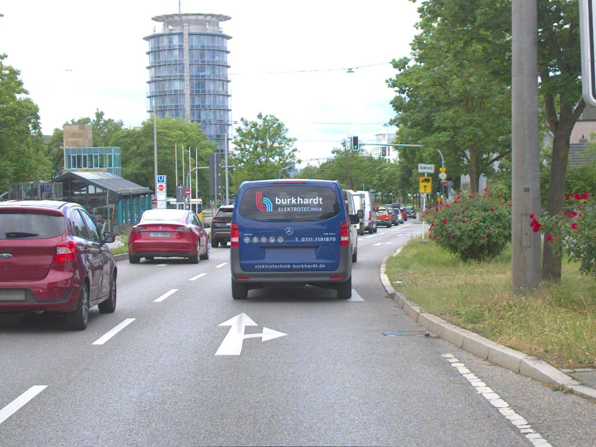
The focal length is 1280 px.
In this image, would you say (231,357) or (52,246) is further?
(52,246)

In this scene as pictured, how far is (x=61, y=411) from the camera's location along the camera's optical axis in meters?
9.18

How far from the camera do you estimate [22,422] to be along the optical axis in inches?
345

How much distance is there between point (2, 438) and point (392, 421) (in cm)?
265

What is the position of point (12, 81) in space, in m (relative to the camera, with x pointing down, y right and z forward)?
(-8.10, -16.39, 73.12)

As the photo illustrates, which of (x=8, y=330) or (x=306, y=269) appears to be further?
(x=306, y=269)

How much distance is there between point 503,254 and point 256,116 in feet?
174

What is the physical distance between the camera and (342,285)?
19.8m

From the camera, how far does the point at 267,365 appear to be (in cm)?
1170

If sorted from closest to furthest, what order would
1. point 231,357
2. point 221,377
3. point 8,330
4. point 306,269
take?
1. point 221,377
2. point 231,357
3. point 8,330
4. point 306,269

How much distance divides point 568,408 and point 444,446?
1591mm

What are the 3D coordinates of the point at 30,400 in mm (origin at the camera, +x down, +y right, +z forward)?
(1335, -2033, 9693)

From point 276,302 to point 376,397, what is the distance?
946 cm

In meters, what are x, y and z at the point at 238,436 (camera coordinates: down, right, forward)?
(1.38, -0.39, 8.31)

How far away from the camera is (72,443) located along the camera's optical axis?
794 cm

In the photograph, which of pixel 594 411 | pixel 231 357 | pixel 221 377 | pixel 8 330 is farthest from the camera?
pixel 8 330

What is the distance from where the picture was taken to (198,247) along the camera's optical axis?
32.6 m

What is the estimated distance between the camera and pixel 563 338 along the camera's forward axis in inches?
453

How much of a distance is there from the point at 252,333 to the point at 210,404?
508cm

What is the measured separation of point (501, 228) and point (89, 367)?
1697 cm

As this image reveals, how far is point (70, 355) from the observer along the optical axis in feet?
40.9

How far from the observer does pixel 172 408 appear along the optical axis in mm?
9275
